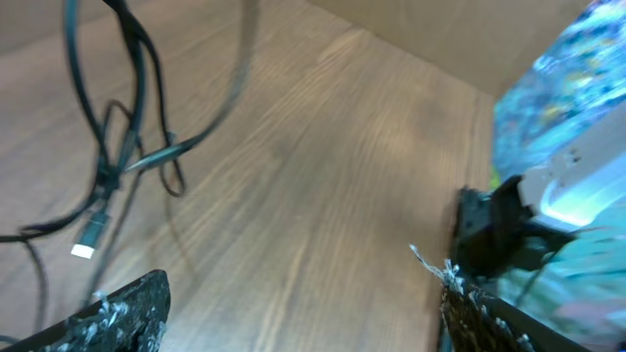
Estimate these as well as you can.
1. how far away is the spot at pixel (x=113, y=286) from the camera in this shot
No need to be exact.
roughly 34 cm
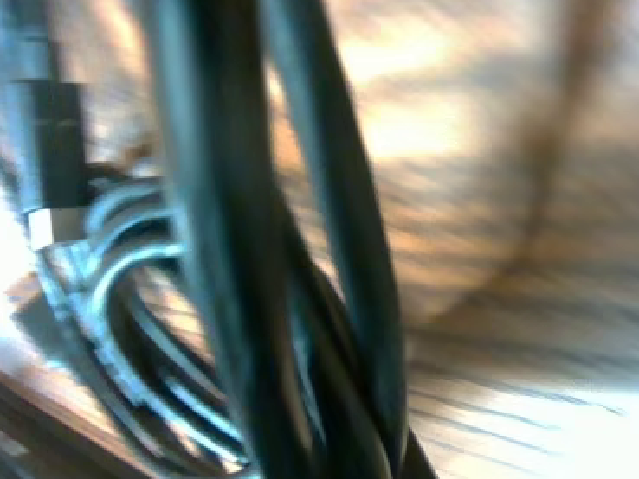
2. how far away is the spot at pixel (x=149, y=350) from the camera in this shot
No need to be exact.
roughly 13 cm
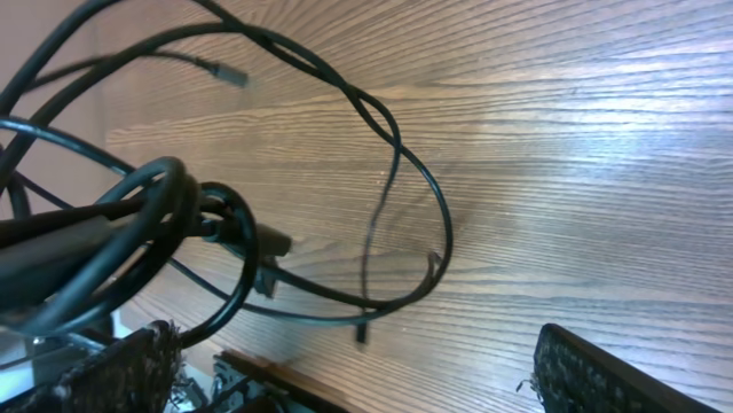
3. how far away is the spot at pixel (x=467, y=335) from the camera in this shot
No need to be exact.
roughly 34 cm
